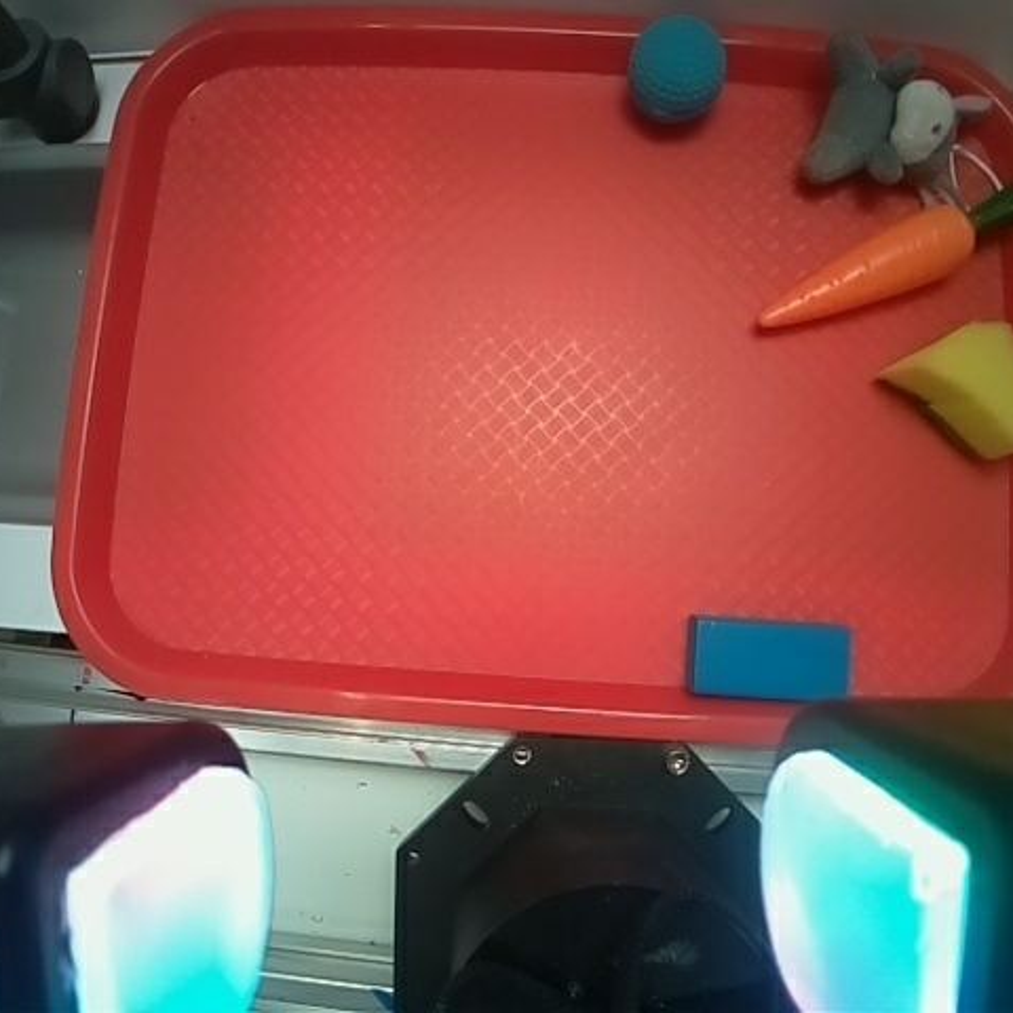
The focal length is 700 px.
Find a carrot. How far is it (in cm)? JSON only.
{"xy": [881, 264], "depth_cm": 26.6}
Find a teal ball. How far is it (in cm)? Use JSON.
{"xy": [680, 66], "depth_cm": 26.4}
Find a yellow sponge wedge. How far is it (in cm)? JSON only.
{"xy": [980, 391], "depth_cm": 24.9}
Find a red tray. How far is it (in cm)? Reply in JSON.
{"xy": [89, 423], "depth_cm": 27.4}
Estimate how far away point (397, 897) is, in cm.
26.0
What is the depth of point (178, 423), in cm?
28.6
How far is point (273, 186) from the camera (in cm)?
29.4
